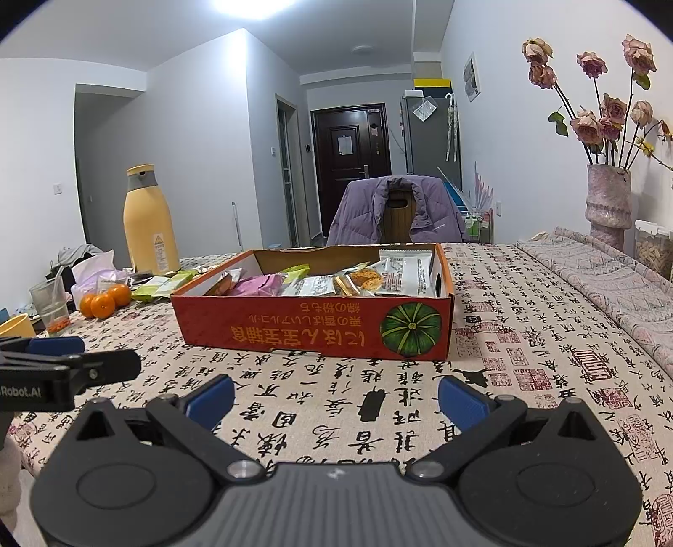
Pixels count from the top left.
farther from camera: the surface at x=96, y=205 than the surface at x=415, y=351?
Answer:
yes
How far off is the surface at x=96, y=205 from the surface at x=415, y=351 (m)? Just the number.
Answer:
4.46
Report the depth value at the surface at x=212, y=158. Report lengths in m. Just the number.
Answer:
2.67
